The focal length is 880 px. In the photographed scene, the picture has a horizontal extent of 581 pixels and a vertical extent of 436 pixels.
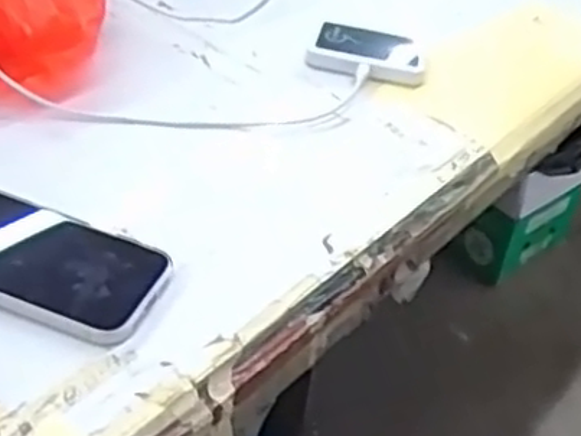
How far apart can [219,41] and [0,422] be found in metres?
0.403

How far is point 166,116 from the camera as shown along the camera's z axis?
2.143ft

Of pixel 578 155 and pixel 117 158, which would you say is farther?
pixel 578 155

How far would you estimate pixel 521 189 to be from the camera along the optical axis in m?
1.517

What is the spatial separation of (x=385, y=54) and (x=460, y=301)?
3.032 ft

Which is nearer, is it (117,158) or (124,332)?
(124,332)

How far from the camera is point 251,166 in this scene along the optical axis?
675mm

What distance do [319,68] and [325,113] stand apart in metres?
0.072

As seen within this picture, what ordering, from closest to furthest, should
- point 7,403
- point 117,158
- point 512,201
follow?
1. point 7,403
2. point 117,158
3. point 512,201

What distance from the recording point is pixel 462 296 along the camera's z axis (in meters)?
1.610

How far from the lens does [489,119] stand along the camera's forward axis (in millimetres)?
793

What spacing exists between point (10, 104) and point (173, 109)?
11.3 cm

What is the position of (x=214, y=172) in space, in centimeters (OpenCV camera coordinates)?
(-5.7, -3.5, 67.3)

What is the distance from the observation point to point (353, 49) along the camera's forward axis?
2.480 feet

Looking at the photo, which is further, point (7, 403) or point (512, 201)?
point (512, 201)

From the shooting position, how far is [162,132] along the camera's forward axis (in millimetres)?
656

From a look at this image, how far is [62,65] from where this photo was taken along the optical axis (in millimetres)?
659

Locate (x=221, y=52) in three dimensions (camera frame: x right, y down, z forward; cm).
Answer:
(-5.8, -14.0, 74.6)

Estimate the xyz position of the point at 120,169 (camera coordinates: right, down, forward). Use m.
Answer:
(-0.123, -0.036, 0.659)

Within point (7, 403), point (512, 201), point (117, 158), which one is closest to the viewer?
point (7, 403)

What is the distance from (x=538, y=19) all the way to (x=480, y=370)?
2.512ft

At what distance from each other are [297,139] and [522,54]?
0.991 feet

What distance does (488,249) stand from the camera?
66.59 inches
